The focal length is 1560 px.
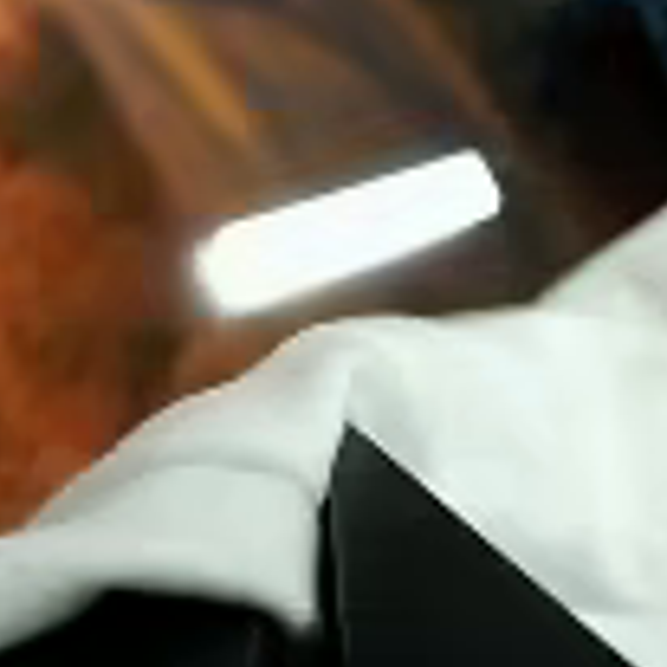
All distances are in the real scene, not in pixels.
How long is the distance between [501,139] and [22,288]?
12.85 inches

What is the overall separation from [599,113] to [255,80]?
267mm

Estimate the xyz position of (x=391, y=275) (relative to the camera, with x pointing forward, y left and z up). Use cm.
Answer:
(69.9, -2.6, 2.6)

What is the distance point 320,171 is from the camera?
693 millimetres

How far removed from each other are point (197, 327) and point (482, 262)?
19.1 cm

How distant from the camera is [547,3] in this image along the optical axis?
2.918 feet

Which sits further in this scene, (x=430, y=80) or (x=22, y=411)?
(x=430, y=80)

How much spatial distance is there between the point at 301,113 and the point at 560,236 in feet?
0.576

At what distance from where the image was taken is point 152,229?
609 mm

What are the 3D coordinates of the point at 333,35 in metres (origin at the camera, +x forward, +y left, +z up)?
(0.747, 0.000, 0.145)

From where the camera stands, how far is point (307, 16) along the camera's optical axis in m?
0.735

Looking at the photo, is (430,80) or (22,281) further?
(430,80)

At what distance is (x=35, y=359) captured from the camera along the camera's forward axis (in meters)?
0.547

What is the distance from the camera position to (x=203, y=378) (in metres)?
0.597

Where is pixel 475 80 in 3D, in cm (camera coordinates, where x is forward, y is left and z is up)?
(80.8, -7.4, 13.2)

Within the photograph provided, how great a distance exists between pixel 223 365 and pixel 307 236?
9.0cm

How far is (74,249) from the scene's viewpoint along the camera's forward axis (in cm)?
57.9

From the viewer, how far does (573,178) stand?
832 mm

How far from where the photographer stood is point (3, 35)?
1.955ft

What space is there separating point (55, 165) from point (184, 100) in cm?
8.3
